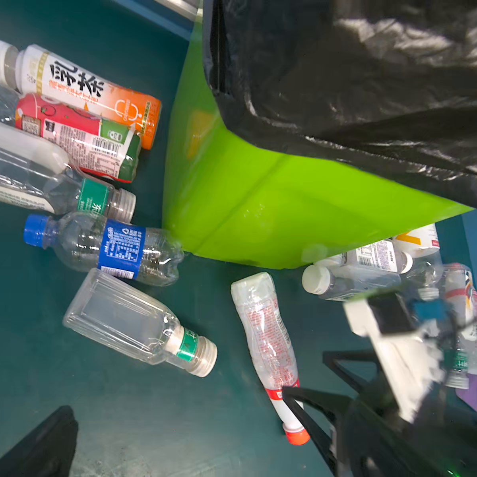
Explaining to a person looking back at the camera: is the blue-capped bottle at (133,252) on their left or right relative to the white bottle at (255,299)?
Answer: Right
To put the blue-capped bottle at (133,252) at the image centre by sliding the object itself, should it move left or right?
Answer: Right
